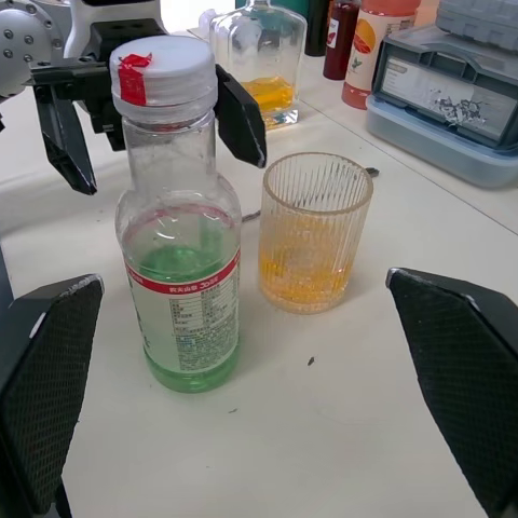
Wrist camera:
i wonder if the white cap is wider than 20 mm
Write 1 for yes and 0 for no. -> 1
How far is the juice bottle at pixel (382, 16) located from the white cap at pixel (174, 89)? (Unit: mm) -> 429 mm.
